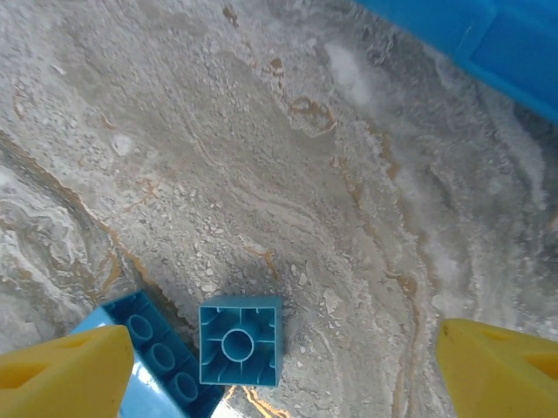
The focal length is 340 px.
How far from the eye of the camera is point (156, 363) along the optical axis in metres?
0.137

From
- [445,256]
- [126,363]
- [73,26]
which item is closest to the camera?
[126,363]

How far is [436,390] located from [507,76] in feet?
0.425

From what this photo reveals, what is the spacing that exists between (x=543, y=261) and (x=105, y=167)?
0.205m

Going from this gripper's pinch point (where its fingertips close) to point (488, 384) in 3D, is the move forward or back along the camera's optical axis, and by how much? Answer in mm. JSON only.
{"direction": "back", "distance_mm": 21}

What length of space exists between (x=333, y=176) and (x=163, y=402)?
0.115 meters

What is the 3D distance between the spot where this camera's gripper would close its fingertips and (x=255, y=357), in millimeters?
57

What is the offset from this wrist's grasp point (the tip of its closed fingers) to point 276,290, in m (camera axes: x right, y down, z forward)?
(-0.003, 0.002, 0.063)

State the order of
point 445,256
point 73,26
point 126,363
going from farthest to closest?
1. point 73,26
2. point 445,256
3. point 126,363

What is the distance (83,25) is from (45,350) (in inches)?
6.58

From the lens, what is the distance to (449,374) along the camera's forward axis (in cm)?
8.8

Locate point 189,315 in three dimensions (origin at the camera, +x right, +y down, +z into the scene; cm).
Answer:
(-4.3, 5.1, 16.1)

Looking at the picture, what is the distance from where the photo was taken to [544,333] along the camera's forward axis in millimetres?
141

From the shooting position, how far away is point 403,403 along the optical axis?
148mm

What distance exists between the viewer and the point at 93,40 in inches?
6.77

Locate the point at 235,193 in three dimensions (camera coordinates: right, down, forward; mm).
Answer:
(-21, -7, 160)

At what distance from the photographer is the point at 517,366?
0.212ft

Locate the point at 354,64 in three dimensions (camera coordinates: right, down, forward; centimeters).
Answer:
(3.4, -6.6, 15.5)

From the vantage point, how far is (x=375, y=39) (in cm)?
15.4

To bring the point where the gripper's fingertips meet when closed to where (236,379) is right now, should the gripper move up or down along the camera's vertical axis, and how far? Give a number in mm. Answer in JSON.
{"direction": "down", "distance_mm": 32}

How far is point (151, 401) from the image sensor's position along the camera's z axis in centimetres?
12.8

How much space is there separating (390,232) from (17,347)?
0.636ft

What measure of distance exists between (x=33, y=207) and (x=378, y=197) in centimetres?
17.2

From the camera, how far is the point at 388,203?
0.495 feet

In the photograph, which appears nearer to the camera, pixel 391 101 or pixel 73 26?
pixel 391 101

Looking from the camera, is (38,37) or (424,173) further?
(38,37)

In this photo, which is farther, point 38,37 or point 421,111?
point 38,37
